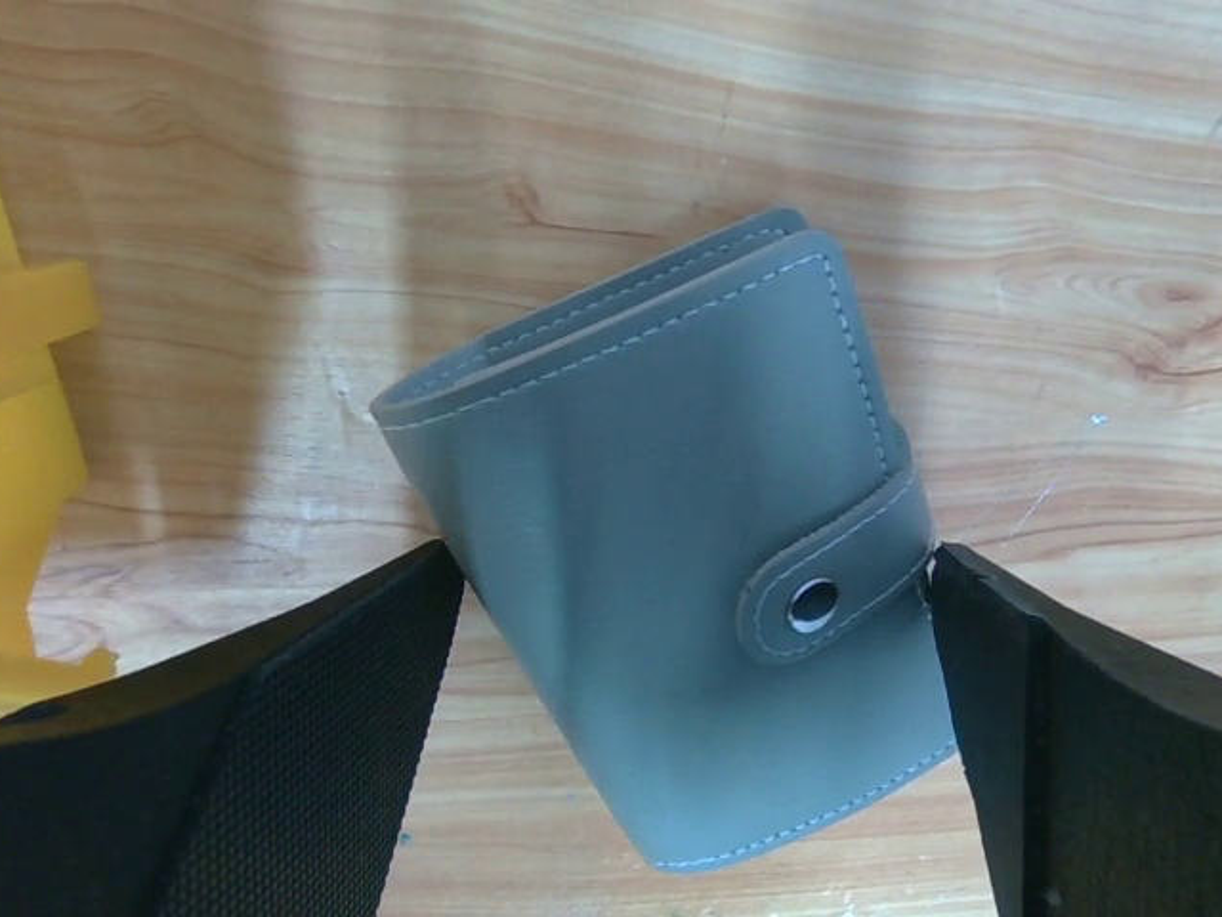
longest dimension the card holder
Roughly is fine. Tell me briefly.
The longest visible dimension of the card holder is 108 mm.

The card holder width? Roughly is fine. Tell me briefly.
In reality, the card holder is 75 mm wide.

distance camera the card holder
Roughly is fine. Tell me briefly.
The card holder lies at roughly 126 mm from the camera.

